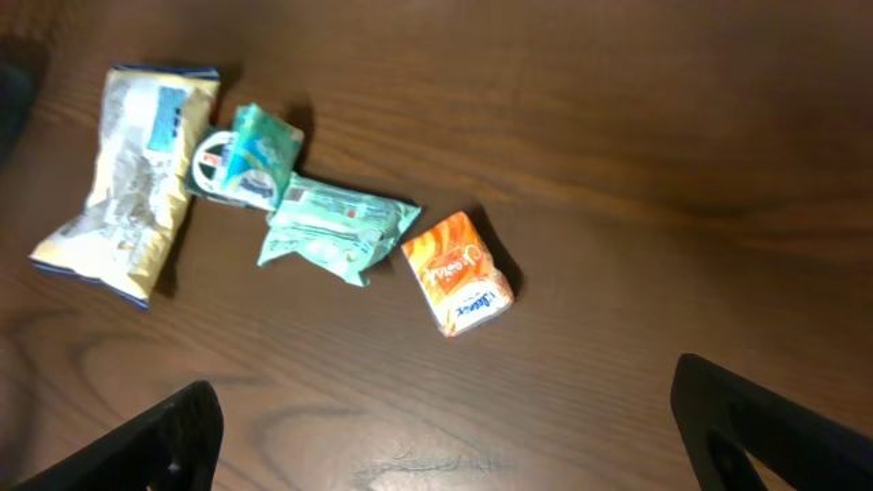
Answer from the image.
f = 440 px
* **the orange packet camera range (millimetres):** 294
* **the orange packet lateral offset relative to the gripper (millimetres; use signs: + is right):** 23
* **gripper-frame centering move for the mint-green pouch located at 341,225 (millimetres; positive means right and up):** [-69, -54]
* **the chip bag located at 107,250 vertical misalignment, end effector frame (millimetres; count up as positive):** -85
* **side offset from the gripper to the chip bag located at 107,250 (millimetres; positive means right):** -273
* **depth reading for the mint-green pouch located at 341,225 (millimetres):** 331
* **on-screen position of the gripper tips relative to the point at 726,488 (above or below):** above
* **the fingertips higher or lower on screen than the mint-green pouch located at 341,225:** lower
